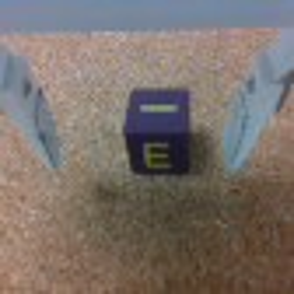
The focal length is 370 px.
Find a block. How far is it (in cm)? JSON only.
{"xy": [155, 124], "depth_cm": 19.5}
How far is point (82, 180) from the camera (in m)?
0.223
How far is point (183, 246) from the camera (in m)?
0.190
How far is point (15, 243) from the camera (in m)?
0.199
